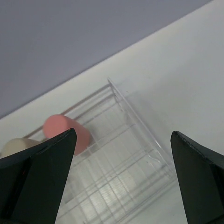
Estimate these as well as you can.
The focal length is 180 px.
[request] In 3D, how far are the fingertips from the tan cup seen at (x=15, y=147)? Roughly is fine.
[reply] I'd put it at 12 inches.
[request] How far apart sideways are the gripper tips and the coral-red cup seen at (x=58, y=124), and in what direction? Roughly is fine.
[reply] Close to 5 inches to the left.
[request] For this image, determine the depth of the coral-red cup seen at (x=58, y=124). Roughly is fine.
[reply] Somewhere near 14 inches.
